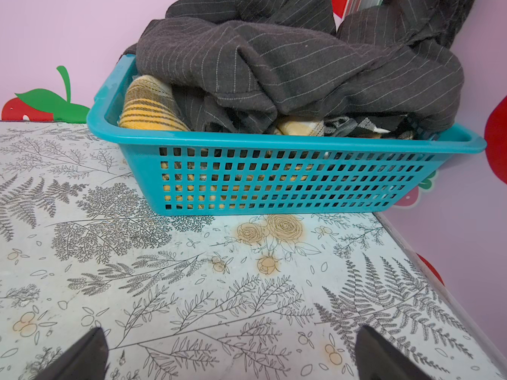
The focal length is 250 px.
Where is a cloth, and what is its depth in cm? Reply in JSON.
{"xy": [248, 54], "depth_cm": 18.6}
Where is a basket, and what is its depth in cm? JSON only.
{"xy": [201, 173], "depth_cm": 21.5}
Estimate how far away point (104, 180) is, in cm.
29.9
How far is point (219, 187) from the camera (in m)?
0.23
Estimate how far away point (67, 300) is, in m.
0.19
